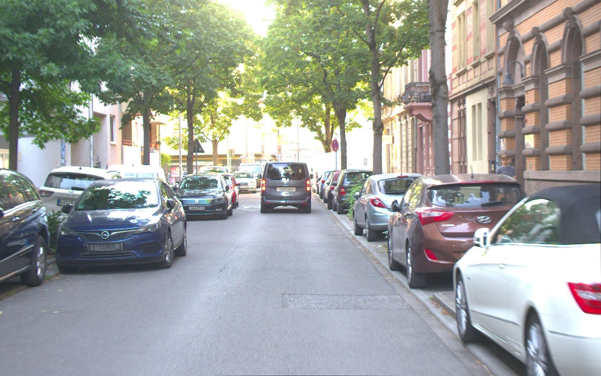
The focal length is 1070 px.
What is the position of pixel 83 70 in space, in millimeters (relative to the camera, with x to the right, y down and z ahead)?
(-3432, -1798, 17098)

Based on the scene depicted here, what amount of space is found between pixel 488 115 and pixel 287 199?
25.0 feet

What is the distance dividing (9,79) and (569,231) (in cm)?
1568

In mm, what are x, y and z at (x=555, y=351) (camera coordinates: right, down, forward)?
(1507, 974, 6297)

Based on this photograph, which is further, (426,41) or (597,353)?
(426,41)

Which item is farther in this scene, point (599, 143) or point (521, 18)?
point (521, 18)

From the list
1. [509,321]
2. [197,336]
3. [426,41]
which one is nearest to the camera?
[509,321]

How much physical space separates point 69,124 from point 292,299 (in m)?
9.34

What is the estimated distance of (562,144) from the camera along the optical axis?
1021 inches

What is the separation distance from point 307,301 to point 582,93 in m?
14.0

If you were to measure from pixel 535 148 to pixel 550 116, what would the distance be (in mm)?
1295

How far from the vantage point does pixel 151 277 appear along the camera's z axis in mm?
15796

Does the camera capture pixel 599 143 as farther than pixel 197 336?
Yes

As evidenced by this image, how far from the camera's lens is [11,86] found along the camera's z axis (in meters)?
18.9

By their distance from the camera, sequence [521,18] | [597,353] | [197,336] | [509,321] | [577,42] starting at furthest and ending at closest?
[521,18] → [577,42] → [197,336] → [509,321] → [597,353]

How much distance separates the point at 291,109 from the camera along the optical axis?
69.9m

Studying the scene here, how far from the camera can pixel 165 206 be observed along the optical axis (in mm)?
17591

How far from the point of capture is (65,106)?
20.4 meters

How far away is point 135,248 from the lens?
16.5 metres

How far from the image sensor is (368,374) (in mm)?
8145

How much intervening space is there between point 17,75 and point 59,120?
1.24 meters

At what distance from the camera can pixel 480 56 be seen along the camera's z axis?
37609 millimetres

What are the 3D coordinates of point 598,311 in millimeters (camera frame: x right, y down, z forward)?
(1638, 687, 5850)
